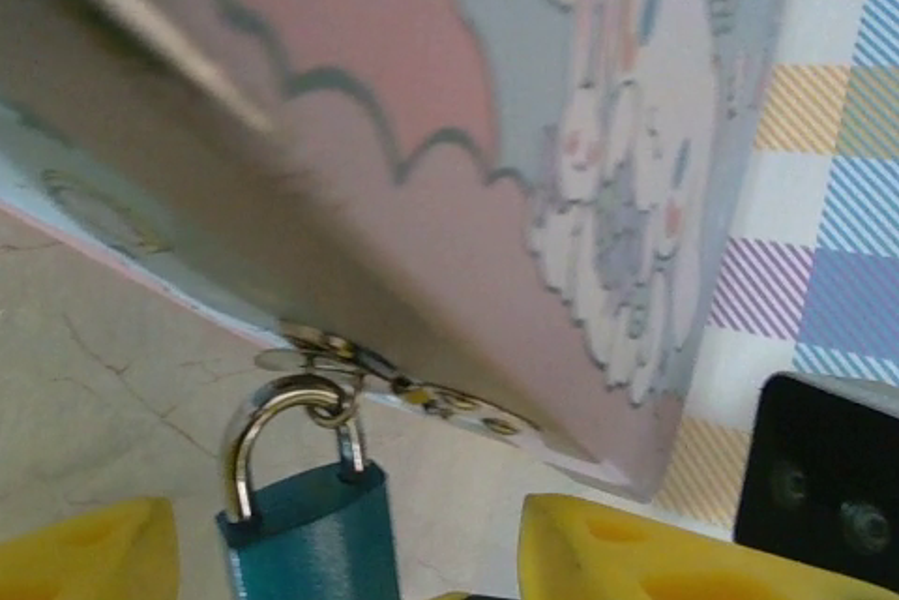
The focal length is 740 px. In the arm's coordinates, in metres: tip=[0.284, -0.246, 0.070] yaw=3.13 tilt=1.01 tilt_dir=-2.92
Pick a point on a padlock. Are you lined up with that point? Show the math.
Padlock: at (308, 539)
Spot straight below the gripper: (286, 510)
Error right in the picture ≈ 0.001 m
Error up in the picture ≈ -0.003 m
Picture right, in the arm's axes = (cos(yaw), sin(yaw)) = (cos(3.13), sin(3.13)) = (-1.000, 0.012)
Picture up, in the arm's axes = (-sin(yaw), cos(yaw)) = (-0.012, -1.000)
Move = error right · picture right + error up · picture up = 0.001 · (-1.000, 0.012) + (-0.003) · (-0.012, -1.000) = (-0.001, 0.003) m
New position = tip + move = (0.284, -0.246) + (-0.001, 0.003) = (0.283, -0.243) m
Length of the move = √((-0.001)² + 0.003²) = 0.003 m
Lined up (within 0.02 m)? 0.003 < 0.02, so yes
